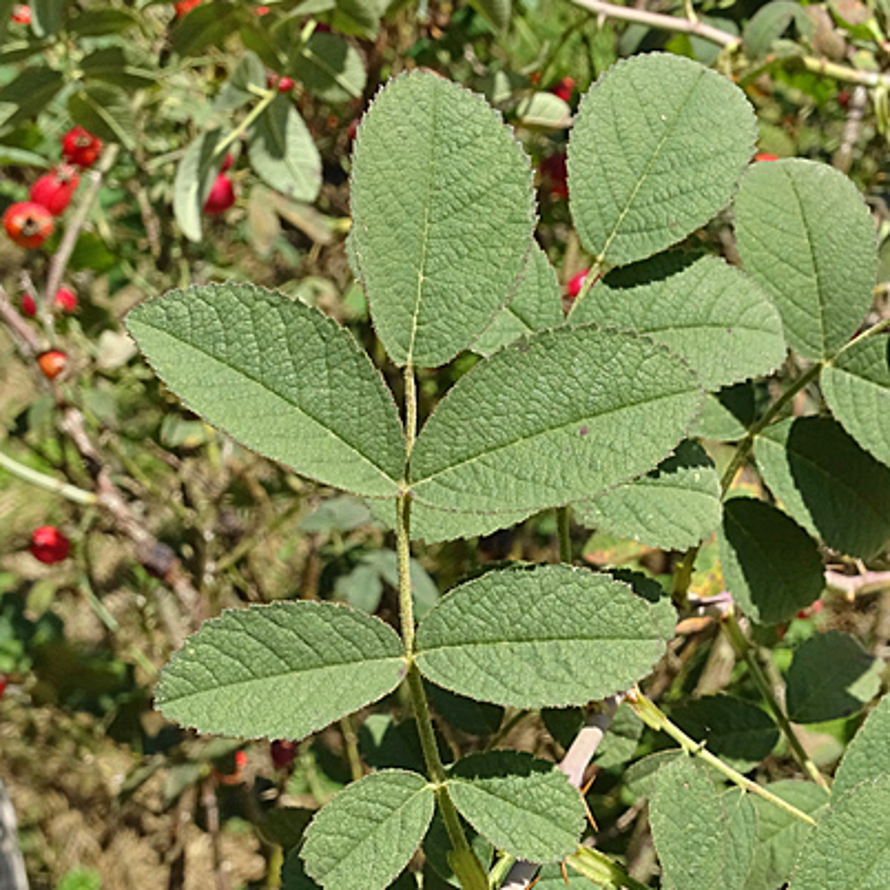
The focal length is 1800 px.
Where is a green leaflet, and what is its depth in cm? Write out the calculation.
Pixel: (437, 215)
Opposite edges: (435, 76), (435, 366)
Span in the image = 366 - 76 = 290 px
Actual span ~ 3.5 cm
Depth = focal length * actual span / span in the image = 1800 * 3.5 / 290 = 21.7 cm
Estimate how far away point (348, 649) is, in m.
0.22
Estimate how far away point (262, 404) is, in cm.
21.3
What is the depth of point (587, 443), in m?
0.21
